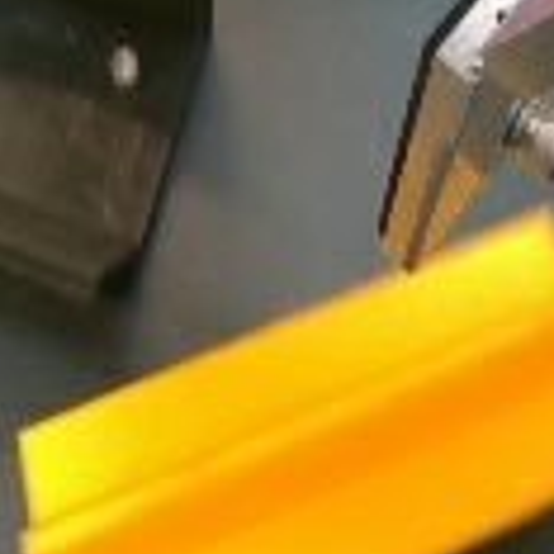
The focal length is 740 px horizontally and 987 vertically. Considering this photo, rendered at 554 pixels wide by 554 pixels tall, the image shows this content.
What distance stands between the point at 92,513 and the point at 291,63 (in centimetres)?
15.3

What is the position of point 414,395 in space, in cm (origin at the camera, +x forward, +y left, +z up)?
(17.6, -3.1, -2.0)

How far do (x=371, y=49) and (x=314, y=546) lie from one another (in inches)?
5.88

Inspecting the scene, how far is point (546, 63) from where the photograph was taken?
10.5 centimetres

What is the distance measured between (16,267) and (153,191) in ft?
0.18

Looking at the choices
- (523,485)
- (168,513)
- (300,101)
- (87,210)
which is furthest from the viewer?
(300,101)

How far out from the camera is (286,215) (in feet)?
0.81

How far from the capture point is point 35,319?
226mm

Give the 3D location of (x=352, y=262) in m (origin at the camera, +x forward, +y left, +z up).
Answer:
(0.242, -0.024, 0.004)

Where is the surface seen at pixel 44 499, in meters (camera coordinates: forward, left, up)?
(0.173, 0.054, -0.039)

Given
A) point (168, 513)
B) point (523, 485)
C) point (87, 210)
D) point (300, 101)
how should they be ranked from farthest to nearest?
point (300, 101) → point (87, 210) → point (523, 485) → point (168, 513)

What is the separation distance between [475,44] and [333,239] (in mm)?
134

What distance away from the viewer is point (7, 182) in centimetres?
23.4

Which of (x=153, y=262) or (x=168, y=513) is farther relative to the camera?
(x=153, y=262)

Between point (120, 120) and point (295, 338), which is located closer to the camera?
point (295, 338)

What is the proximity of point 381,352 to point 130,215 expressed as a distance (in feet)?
0.29

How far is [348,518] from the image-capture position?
178 millimetres

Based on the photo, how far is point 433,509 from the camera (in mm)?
181

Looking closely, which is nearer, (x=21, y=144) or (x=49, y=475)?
(x=49, y=475)

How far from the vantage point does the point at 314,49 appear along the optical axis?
272 mm

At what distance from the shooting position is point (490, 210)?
0.25 metres

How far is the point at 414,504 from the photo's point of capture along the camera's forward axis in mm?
181

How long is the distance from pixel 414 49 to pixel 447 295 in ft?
0.33
